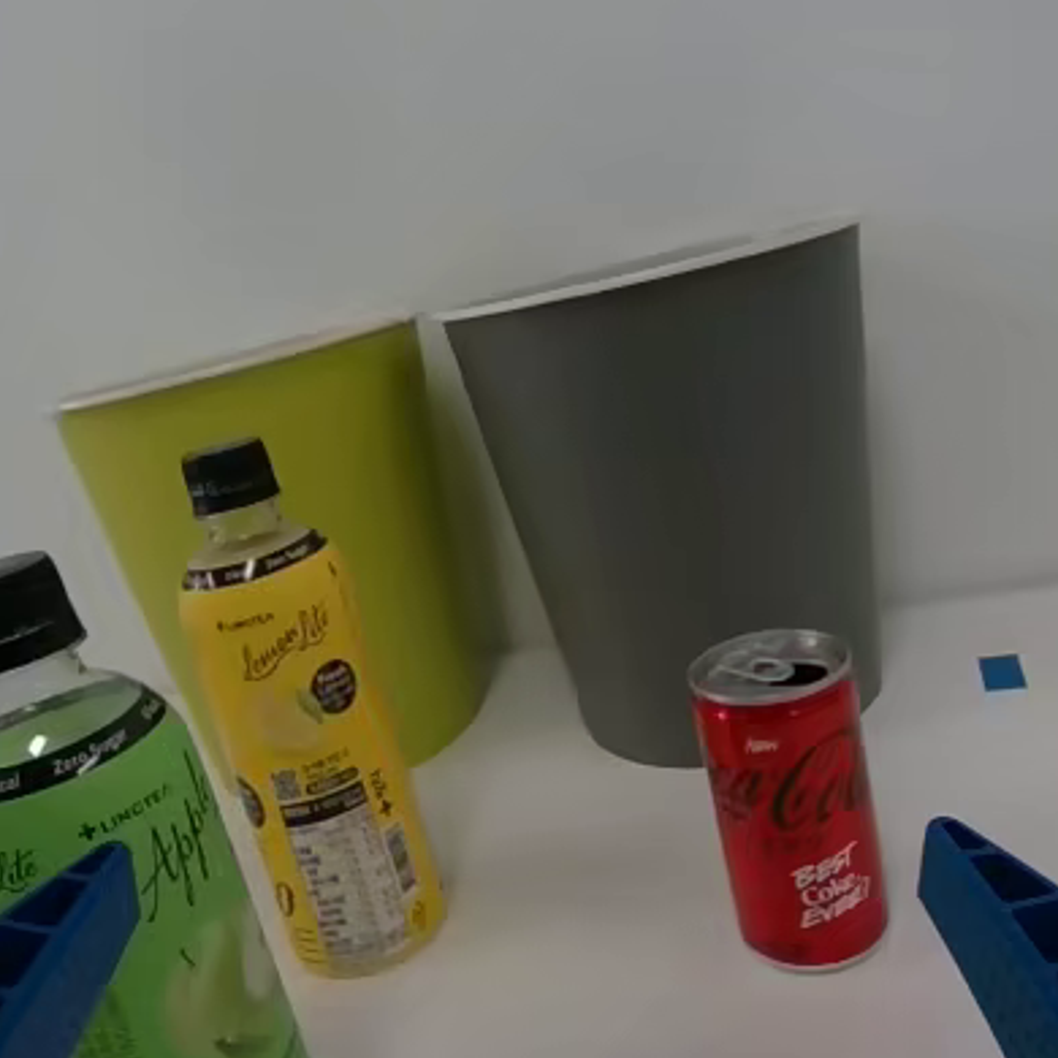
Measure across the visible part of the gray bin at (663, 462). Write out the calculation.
Physical size ≈ 16.3 cm
Edge pixels: (528, 548), (866, 461)
Apparent size = √((866 - 528)² + (548 - 461)²) = 349 px
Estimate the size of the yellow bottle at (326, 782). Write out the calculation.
Physical size ≈ 20.6 cm
Edge pixels: (213, 449), (388, 963)
Apparent size = √((388 - 213)² + (963 - 449)²) = 543 px
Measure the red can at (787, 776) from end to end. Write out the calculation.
Physical size ≈ 11.3 cm
Edge pixels: (763, 632), (819, 967)
Apparent size = √((819 - 763)² + (967 - 632)²) = 340 px
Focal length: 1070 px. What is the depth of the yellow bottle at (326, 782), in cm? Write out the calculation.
Depth = focal length × physical size / apparent size = 1070 × 20.6 / 543 = 40.6 cm
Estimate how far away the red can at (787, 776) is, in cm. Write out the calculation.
Depth = focal length × physical size / apparent size = 1070 × 11.3 / 340 = 35.6 cm
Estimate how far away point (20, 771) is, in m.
0.244
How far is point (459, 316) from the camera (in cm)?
46.8
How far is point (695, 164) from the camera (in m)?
0.579
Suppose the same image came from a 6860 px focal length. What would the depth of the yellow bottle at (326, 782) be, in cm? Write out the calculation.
Depth = focal length × physical size / apparent size = 6860 × 20.6 / 543 = 260.3 cm
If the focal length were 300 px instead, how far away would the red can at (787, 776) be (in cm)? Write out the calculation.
Depth = focal length × physical size / apparent size = 300 × 11.3 / 340 = 10.0 cm
